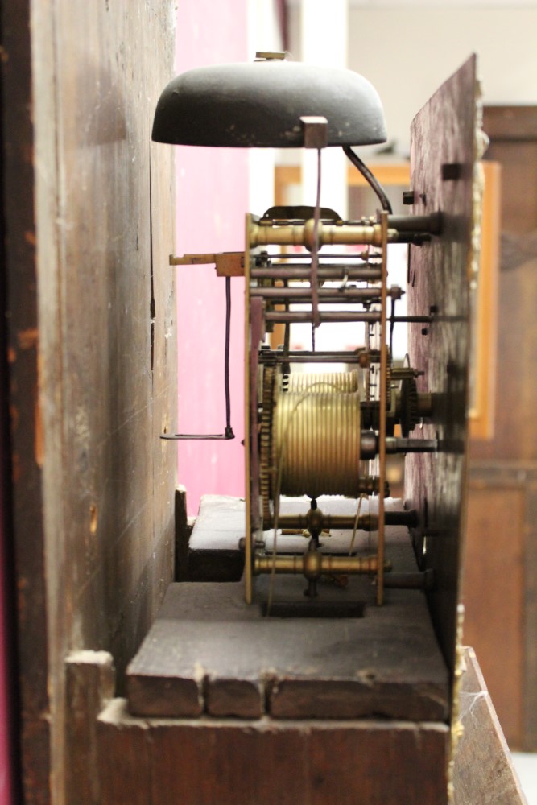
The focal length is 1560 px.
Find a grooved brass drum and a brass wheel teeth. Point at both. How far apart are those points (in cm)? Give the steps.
Grooved brass drum: pixel (317, 443), depth ≈ 66.8 cm
Brass wheel teeth: pixel (266, 440), depth ≈ 66.8 cm
Difference in the image plane ≈ 2.2 cm
Depth difference = 66.8 - 66.8 = 0.0 cm
Total distance = √(difference in the image plane² + depth difference²) = √(2.2² + 0.0²) = 2.2 cm
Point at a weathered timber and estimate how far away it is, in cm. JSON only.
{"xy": [289, 657], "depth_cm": 61.5}
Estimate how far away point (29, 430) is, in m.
0.574
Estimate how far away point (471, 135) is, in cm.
60.0
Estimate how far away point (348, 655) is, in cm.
61.6
